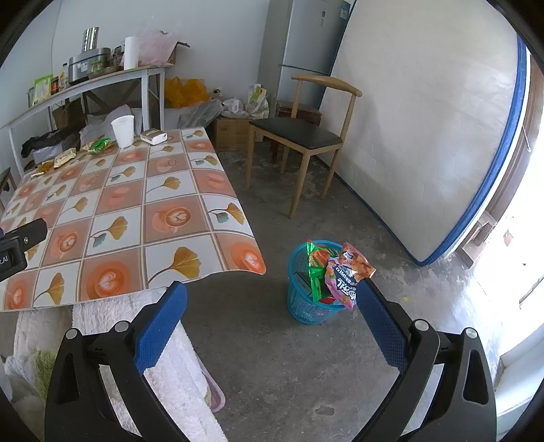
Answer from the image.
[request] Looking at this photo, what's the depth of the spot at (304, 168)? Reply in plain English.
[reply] Its depth is about 88 centimetres.
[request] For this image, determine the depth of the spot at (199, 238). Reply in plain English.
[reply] About 27 centimetres.
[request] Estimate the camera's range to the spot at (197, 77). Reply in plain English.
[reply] Looks like 164 centimetres.
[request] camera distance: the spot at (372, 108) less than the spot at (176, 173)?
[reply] no
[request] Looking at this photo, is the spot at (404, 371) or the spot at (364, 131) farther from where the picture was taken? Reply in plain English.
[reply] The spot at (364, 131) is farther.
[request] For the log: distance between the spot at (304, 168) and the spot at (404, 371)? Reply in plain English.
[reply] It comes to 90 centimetres.
